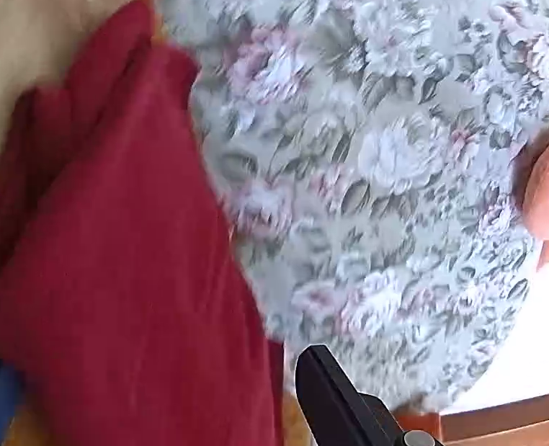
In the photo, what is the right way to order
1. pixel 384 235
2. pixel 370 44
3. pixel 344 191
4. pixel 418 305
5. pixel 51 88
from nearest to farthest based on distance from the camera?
pixel 51 88, pixel 370 44, pixel 344 191, pixel 384 235, pixel 418 305

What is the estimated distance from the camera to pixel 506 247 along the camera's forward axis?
680 mm

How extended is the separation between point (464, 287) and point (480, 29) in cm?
40.8

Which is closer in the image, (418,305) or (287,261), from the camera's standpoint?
(287,261)

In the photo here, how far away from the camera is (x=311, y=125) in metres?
0.458

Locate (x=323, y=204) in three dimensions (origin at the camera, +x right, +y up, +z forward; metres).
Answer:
(0.058, 0.021, 0.514)

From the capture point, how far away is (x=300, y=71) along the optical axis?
0.425m

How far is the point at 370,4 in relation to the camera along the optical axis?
43.3 centimetres

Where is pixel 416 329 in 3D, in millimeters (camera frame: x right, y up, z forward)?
(247, -173, 717)

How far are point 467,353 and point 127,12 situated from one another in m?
0.826

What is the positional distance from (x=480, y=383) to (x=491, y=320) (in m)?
0.717

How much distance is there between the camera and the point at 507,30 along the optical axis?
0.486 metres

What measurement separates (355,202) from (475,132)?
205 mm

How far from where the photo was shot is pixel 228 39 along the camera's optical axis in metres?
0.387

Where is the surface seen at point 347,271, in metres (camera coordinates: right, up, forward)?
(0.099, -0.063, 0.585)

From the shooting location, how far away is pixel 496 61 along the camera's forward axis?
507mm

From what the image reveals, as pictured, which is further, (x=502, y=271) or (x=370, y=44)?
(x=502, y=271)

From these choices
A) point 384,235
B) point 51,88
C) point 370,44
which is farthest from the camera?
point 384,235

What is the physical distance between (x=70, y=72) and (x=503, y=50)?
1.784 ft

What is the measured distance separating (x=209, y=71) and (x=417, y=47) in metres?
0.253

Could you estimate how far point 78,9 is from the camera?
0.192 metres

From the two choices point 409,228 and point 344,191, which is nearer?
point 344,191

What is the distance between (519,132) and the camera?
1.873 feet
